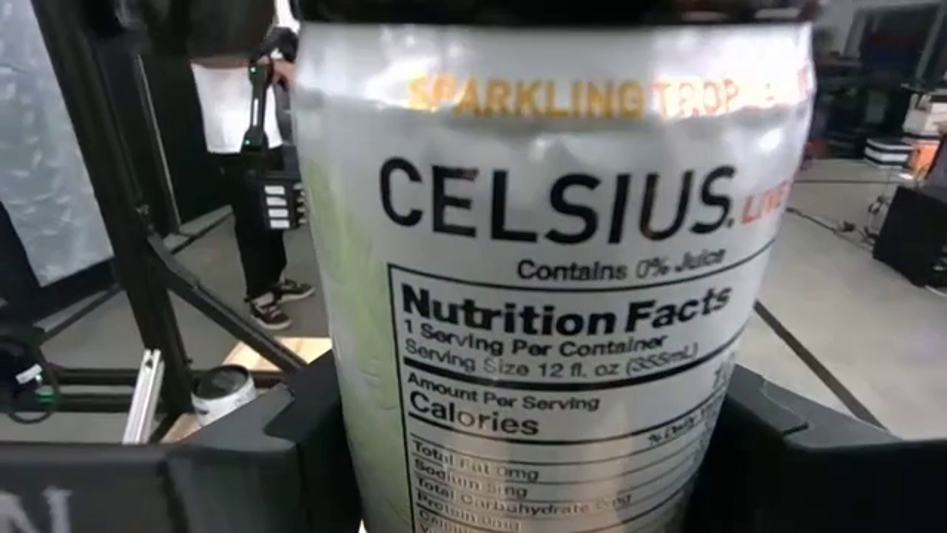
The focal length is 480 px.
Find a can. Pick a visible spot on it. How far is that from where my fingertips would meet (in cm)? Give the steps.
Where the fingertips would meet: pixel (517, 344), depth ≈ 10.9 cm
Can: pixel (551, 147), depth ≈ 4.2 cm
Forward = object depth − fingertip depth = 4.2 − 10.9 = -6.7 cm
Right of the fingertips ≈ -0.4 cm
Down from the fingertips ≈ -2.9 cm
Distance = √(forward² + right² + down²) = √((-6.7)² + (-0.4)² + (-2.9)²) = 7.3 cm
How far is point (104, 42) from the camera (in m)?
0.160
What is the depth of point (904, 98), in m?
4.635
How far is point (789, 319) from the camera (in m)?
2.439
